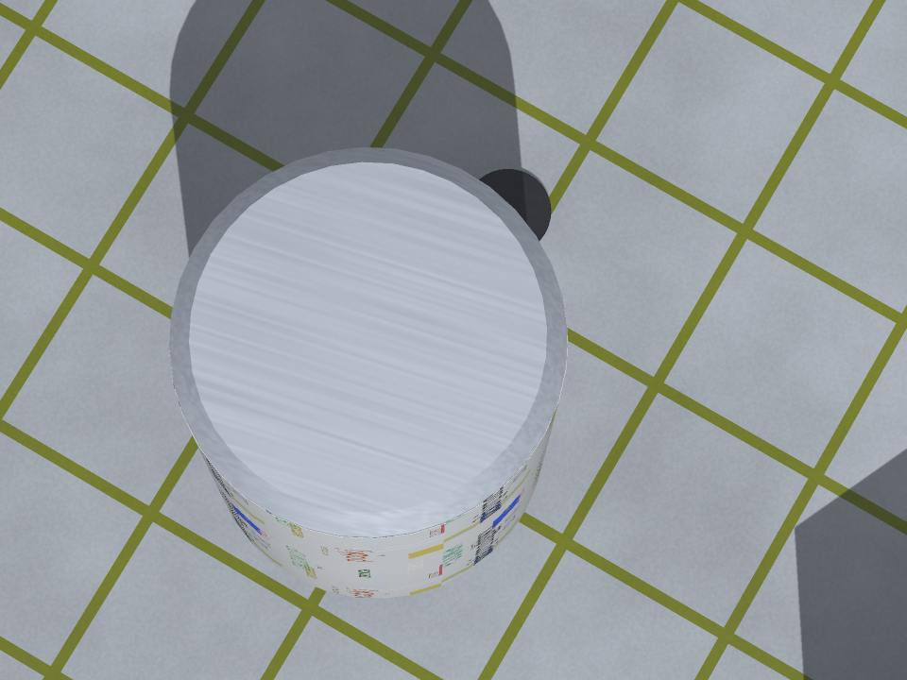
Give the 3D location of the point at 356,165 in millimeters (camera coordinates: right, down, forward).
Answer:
(-18, -32, 522)

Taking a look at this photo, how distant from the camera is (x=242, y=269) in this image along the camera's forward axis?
0.52m

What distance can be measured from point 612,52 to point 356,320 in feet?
0.49

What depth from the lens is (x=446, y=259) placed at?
51.8 cm

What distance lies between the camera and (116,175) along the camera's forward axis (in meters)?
0.63

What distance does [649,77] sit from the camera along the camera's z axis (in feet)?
2.10

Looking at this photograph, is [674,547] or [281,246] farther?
[674,547]

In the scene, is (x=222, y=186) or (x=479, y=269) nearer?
(x=479, y=269)

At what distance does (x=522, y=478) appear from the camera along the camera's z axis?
53.5 cm

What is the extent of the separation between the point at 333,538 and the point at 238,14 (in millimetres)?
169

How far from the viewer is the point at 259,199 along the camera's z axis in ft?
1.71

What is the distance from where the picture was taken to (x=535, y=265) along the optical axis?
20.43 inches

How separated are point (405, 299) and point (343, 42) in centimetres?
14.0

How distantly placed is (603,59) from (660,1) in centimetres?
1.9

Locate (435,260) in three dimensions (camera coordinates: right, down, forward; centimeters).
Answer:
(-0.3, -1.5, 51.8)

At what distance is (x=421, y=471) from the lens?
1.674 ft

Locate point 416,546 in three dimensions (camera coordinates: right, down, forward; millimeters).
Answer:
(-7, 39, 532)

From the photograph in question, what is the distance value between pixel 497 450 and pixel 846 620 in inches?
5.40

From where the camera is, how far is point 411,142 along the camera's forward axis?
2.089 feet

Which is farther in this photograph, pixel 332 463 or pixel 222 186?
pixel 222 186

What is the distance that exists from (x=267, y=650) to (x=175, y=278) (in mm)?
86
